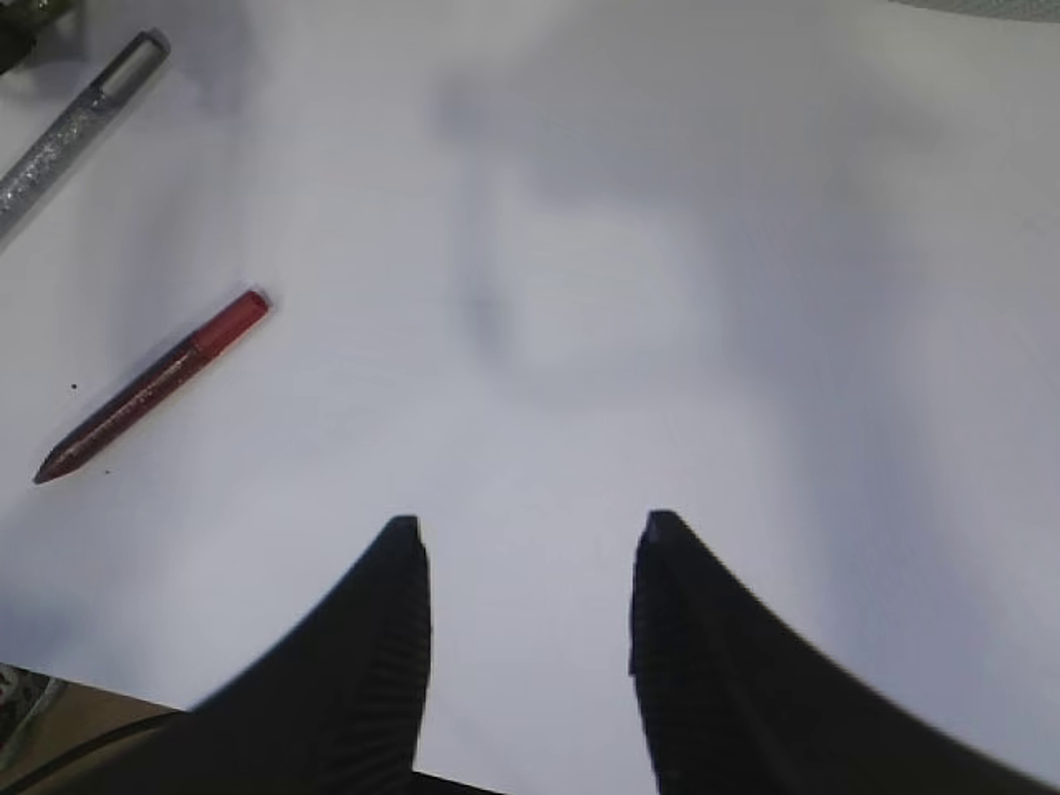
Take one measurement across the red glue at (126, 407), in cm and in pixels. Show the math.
Actual size ≈ 13.2 cm
Edge pixels: (36, 482), (262, 295)
Apparent size = √((262 − 36)² + (482 − 295)²) = 293 px
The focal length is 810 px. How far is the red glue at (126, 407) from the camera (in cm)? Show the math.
Depth = focal length × actual size ÷ apparent size = 810 × 13.2 ÷ 293 = 36.5 cm
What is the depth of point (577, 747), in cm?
35.5
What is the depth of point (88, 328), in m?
0.366
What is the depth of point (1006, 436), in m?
0.319
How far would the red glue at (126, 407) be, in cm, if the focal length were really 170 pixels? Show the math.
Depth = focal length × actual size ÷ apparent size = 170 × 13.2 ÷ 293 = 7.7 cm
